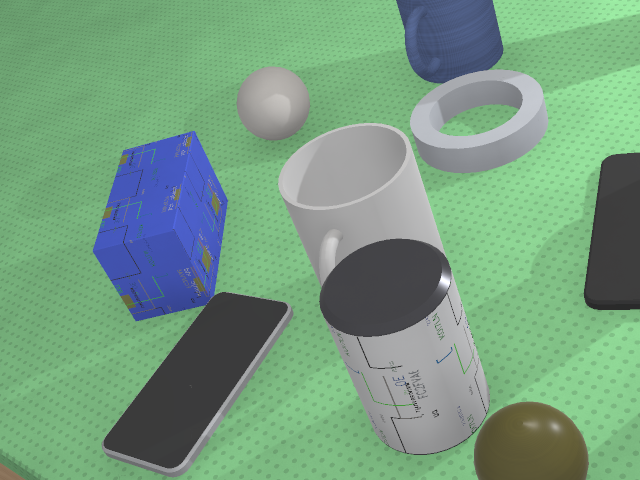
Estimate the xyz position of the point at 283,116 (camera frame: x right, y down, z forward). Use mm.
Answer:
(-32, -107, 835)

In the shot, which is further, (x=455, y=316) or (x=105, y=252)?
(x=105, y=252)

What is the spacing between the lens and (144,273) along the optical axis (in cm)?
70.9

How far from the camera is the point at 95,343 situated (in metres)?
0.737

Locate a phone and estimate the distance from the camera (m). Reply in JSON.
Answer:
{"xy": [197, 383], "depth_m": 0.655}

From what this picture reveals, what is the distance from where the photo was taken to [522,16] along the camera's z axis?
906 millimetres

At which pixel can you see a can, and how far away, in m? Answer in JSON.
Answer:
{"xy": [407, 345], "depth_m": 0.499}

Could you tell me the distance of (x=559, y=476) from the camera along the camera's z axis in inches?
18.62

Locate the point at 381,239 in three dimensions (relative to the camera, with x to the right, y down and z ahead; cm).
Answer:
(3.8, 0.0, 60.0)

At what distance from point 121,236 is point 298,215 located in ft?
0.527

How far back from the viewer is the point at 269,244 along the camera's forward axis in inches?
29.99

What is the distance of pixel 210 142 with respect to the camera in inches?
35.92

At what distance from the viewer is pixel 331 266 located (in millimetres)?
579

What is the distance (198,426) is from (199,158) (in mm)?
243

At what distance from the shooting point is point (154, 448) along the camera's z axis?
621 millimetres

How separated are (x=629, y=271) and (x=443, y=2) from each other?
1.017 feet

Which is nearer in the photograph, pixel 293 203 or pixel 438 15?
pixel 293 203

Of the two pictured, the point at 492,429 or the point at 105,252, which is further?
the point at 105,252

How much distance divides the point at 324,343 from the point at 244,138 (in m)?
0.301
